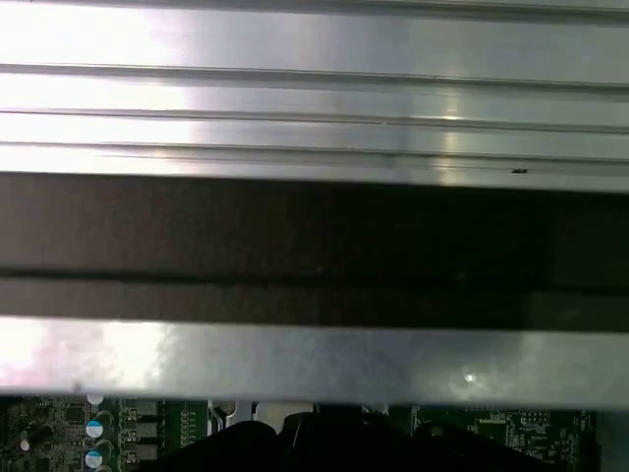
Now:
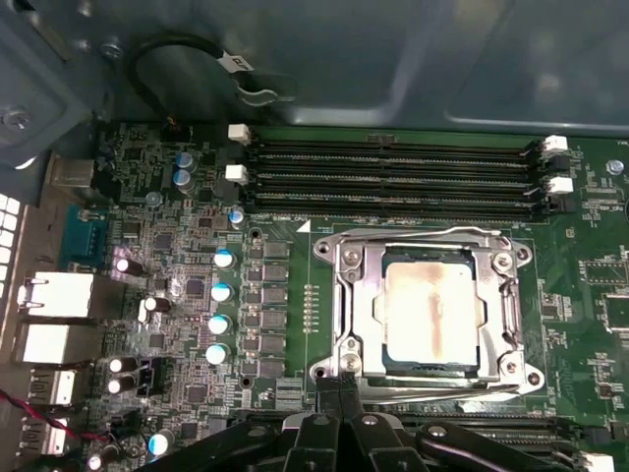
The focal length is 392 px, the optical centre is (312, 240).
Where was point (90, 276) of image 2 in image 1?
out of view
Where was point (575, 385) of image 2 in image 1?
out of view
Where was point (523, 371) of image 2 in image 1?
out of view
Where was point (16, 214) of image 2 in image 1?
out of view
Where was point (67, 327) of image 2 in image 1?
out of view
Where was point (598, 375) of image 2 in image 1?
out of view
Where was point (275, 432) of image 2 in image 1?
on the gripper
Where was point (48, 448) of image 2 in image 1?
out of view
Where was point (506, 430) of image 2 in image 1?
out of view
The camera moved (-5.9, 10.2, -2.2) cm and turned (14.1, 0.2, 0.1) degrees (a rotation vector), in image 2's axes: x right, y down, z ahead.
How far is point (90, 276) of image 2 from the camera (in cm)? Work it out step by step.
Same point in image 1: out of view, so can't triangulate
Depth by eye ~ 14.9 cm
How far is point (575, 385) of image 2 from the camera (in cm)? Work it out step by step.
Same point in image 1: out of view, so can't triangulate
Depth by eye ~ 17.1 cm
